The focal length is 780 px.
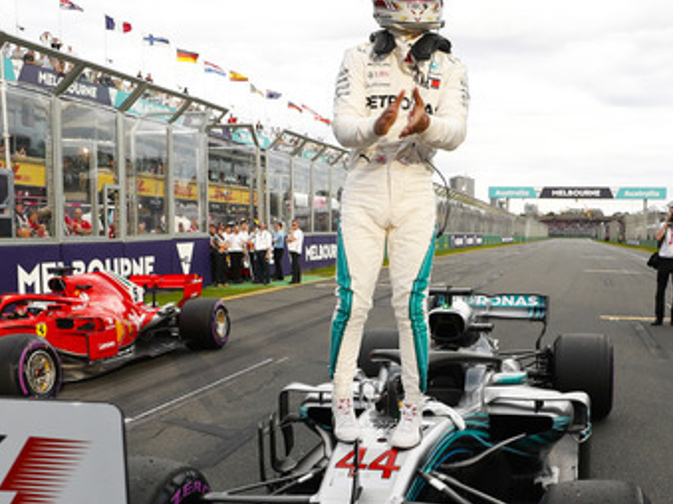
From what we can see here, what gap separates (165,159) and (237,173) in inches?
170

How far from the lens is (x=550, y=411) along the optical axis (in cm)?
380

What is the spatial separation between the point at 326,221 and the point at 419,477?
85.6 ft

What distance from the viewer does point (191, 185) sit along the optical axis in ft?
64.3

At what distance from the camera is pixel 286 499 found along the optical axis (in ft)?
9.40

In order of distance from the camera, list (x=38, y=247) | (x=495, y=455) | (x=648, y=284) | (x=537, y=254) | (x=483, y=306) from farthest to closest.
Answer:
(x=537, y=254), (x=648, y=284), (x=38, y=247), (x=483, y=306), (x=495, y=455)

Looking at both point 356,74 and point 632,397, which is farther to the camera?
point 632,397

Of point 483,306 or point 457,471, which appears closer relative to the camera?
point 457,471

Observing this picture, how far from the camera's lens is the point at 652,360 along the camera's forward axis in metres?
8.55

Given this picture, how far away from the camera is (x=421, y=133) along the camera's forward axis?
3.21 meters

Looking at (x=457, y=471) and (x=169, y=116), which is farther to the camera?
(x=169, y=116)

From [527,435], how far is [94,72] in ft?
42.7

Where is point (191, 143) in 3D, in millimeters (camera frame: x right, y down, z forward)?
(-3203, -2413, 19323)

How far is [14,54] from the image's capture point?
1317 centimetres

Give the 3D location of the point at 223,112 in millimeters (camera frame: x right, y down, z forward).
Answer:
(-2502, -3193, 19539)

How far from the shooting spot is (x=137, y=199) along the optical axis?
56.3ft

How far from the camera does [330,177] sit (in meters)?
28.6

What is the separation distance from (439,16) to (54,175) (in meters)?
11.8

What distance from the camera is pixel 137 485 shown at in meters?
2.75

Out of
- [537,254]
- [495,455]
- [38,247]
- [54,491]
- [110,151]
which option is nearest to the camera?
[54,491]

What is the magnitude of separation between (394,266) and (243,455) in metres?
2.48

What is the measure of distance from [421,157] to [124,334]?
226 inches

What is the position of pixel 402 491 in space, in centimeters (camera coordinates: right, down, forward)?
(24, 86, 272)
